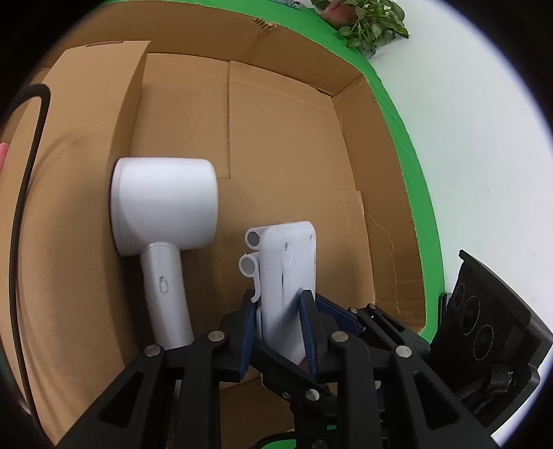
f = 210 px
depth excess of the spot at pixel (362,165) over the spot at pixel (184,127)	10.5 centimetres
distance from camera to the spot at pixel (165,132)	13.4 centimetres
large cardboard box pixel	(293,138)
